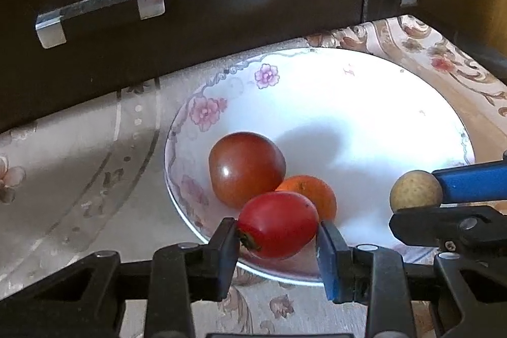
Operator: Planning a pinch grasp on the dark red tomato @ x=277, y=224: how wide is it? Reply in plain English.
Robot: The dark red tomato @ x=277, y=224: about 3.2 cm.
